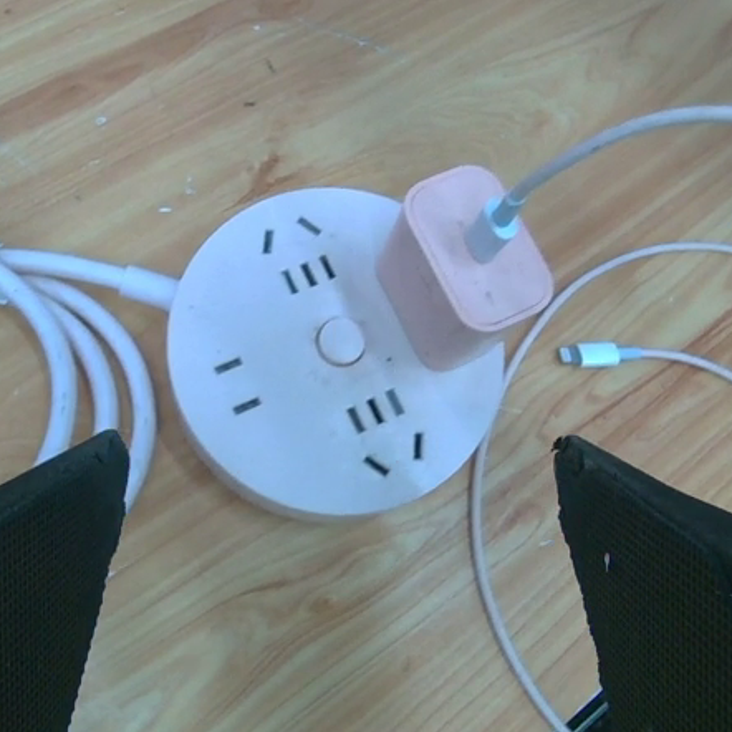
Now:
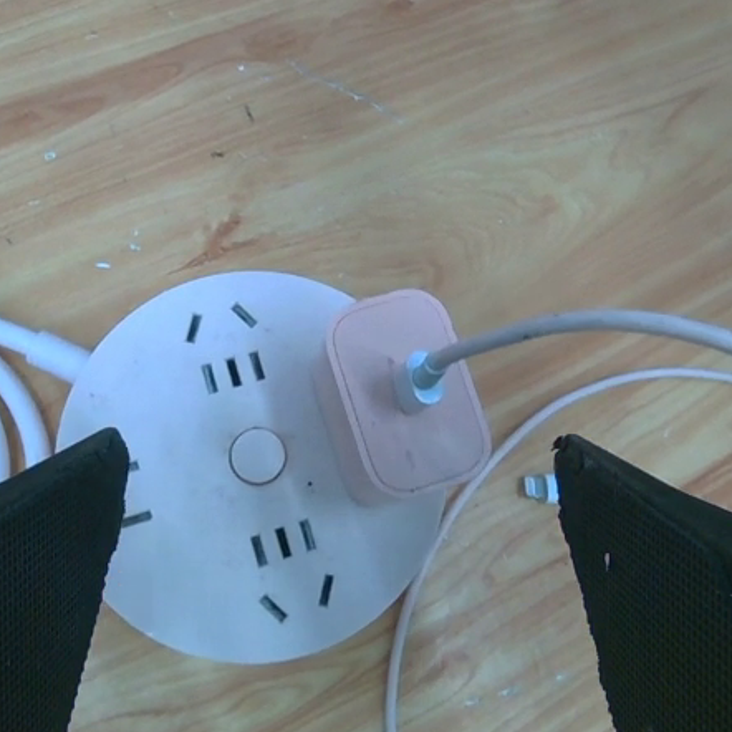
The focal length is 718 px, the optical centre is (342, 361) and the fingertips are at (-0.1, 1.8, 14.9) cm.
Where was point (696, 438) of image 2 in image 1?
[697, 300]
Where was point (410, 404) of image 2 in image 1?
[486, 251]
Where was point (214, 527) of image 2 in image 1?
[314, 404]
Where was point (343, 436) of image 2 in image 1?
[421, 302]
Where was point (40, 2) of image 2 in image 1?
out of view
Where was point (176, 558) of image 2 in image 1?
[287, 434]
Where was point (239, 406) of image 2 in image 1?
[318, 302]
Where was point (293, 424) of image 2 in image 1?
[367, 312]
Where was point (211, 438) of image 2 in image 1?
[298, 331]
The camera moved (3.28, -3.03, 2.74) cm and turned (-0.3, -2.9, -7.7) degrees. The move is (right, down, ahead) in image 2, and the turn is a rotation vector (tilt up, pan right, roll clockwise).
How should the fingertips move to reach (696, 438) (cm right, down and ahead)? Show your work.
In image 1: (697, 300)
Lens distortion: small
Corrected for the turn = (697, 300) rotated by (0.3, 2.9, 7.7) degrees = (749, 346)
Shift in y = 346 - 438 = -92 px
Pixels from centre = 346 - 361 = -15 px
Depth = (focal length × move down - pixels from centre × move ahead) / shift = (718 × (-3.03) - (-15) × 2.74) / (-92) = (-2175.54 - (-41.1)) / (-92) = -2134.44 / (-92) = 23.2 cm
Right of the camera = (x - centre x) × depth / focal length = (696 - 342) × 23.2 / 718 = 11.4 cm
Down from the camera = (y - centre y) × depth / focal length = (438 - 361) × 23.2 / 718 = 2.5 cm
Offset = (right, down, depth) - fingertips = (11.4, 2.5, 23.2) - (-0.1, 1.8, 14.9) = (11.5, 0.7, 8.3) cm
Between the fingers? no
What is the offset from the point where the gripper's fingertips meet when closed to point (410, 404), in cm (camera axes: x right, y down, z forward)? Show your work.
In image 1: (486, 251)
Lens distortion: small
Corrected for the turn = (486, 251) rotated by (0.3, 2.9, 7.7) degrees = (538, 269)
Shift in y = 269 - 404 = -135 px
Pixels from centre = 269 - 361 = -92 px
Depth = (focal length × move down - pixels from centre × move ahead) / shift = (718 × (-3.03) - (-92) × 2.74) / (-135) = (-2175.54 - (-252.08)) / (-135) = -1923.46 / (-135) = 14.2 cm
Right of the camera = (x - centre x) × depth / focal length = (410 - 342) × 14.2 / 718 = 1.3 cm
Down from the camera = (y - centre y) × depth / focal length = (404 - 361) × 14.2 / 718 = 0.9 cm
Offset = (right, down, depth) - fingertips = (1.3, 0.9, 14.2) - (-0.1, 1.8, 14.9) = (1.4, -0.9, -0.7) cm
Between the fingers? maybe
